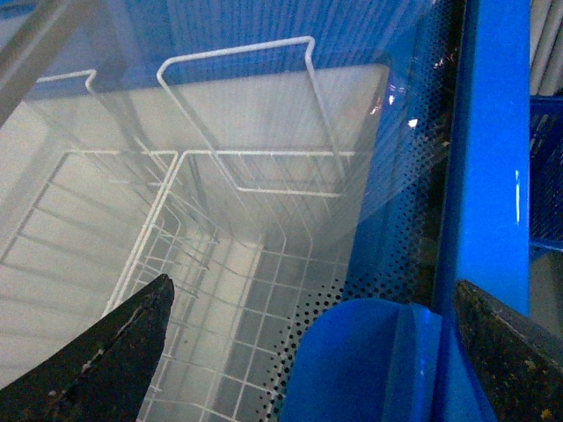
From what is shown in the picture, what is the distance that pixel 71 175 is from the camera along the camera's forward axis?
48.6 centimetres

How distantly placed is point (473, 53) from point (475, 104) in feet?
0.103

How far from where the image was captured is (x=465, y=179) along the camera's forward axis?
0.128 meters

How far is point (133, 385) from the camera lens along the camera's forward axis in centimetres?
8.1

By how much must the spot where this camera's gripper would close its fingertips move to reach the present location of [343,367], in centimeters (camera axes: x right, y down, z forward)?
(1.1, 2.7, 1.1)

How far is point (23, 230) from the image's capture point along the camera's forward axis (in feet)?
1.466

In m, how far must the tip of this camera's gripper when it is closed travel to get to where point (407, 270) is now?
0.060

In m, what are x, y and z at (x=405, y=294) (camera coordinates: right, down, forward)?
(0.050, 0.031, 0.140)

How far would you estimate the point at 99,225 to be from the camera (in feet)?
1.752

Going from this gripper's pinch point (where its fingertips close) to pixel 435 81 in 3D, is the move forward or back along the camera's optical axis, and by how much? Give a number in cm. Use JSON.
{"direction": "forward", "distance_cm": 8.6}

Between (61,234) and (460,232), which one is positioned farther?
(61,234)

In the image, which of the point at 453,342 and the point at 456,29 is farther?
the point at 456,29

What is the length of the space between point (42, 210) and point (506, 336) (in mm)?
533

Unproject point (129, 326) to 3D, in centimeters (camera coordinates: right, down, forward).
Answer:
(-3.4, 2.5, 7.7)

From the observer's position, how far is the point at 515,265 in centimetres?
11.0

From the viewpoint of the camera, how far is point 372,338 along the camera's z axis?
0.114m

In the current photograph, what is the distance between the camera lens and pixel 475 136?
13.5cm

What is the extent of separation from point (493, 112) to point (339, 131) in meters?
0.155

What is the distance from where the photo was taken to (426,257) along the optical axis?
0.145 meters

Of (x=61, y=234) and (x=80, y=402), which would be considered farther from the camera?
(x=61, y=234)

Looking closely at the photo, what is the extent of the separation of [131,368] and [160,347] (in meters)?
0.015

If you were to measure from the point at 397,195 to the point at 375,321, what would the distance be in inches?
2.69

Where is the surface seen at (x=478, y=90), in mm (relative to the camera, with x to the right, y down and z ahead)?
(82, -53, 145)

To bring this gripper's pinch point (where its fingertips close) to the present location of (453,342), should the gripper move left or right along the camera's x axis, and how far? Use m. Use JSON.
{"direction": "right", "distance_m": 0.040}

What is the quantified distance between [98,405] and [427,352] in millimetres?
79

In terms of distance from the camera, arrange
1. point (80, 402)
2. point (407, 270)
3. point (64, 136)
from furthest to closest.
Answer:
1. point (64, 136)
2. point (407, 270)
3. point (80, 402)

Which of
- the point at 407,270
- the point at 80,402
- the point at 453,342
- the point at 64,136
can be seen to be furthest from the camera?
the point at 64,136
